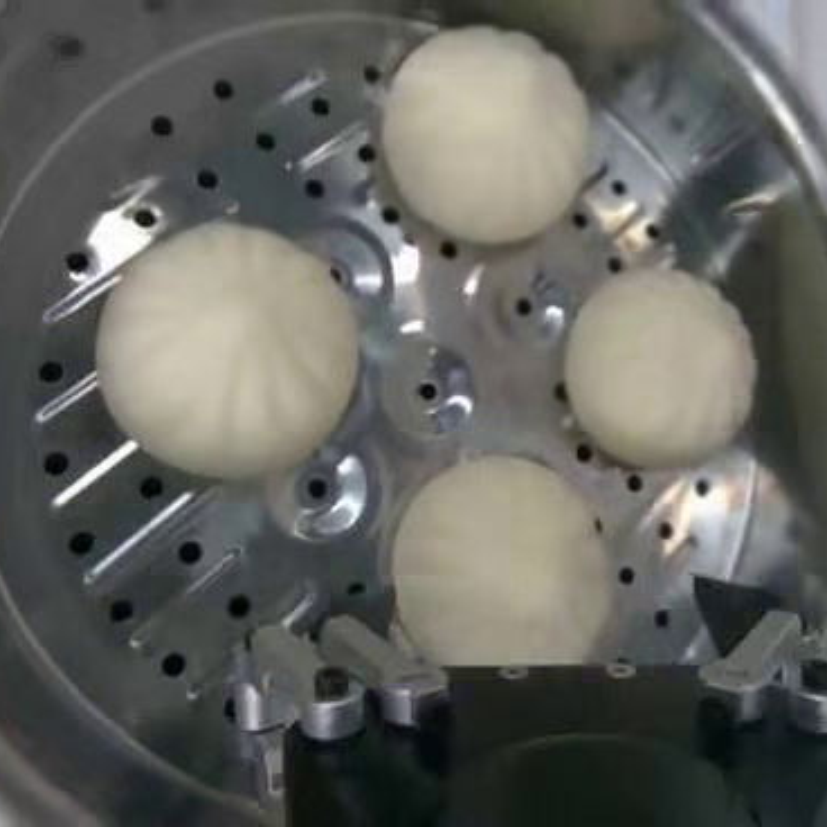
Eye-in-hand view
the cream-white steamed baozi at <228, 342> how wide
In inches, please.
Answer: It's about 2.7 inches across.
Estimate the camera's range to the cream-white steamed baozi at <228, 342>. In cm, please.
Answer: Looks like 19.3 centimetres.
